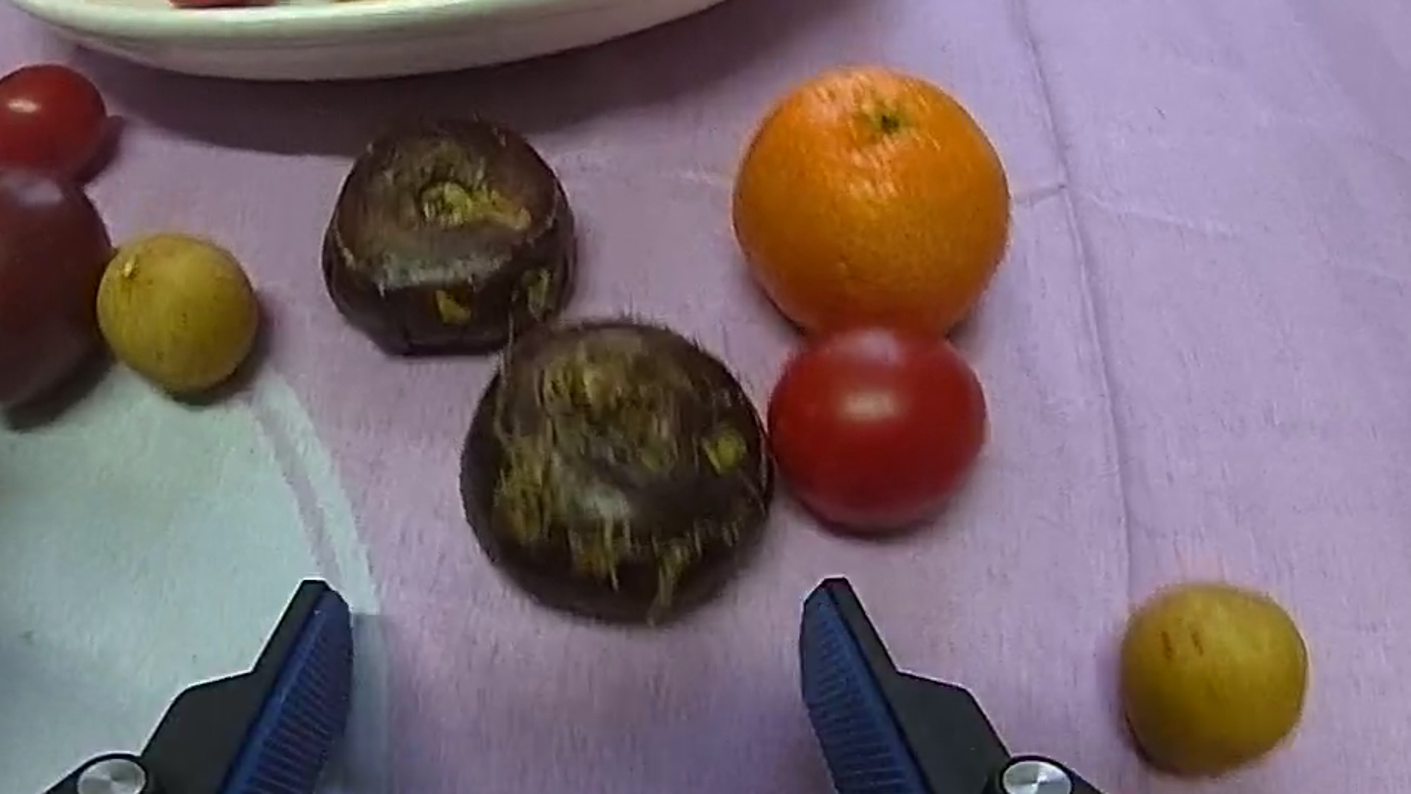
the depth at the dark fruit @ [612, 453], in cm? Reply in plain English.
From the viewpoint of this photo, the dark fruit @ [612, 453] is 11.8 centimetres away.
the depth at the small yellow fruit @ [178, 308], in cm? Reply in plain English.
From the viewpoint of this photo, the small yellow fruit @ [178, 308] is 13.7 centimetres away.
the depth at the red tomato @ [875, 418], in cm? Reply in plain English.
From the viewpoint of this photo, the red tomato @ [875, 418] is 11.9 centimetres away.
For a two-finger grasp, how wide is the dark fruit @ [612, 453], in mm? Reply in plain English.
The breadth of the dark fruit @ [612, 453] is about 40 millimetres.
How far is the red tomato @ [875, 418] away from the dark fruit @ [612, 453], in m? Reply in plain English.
Straight-line distance, the red tomato @ [875, 418] to the dark fruit @ [612, 453]: 0.035 metres.
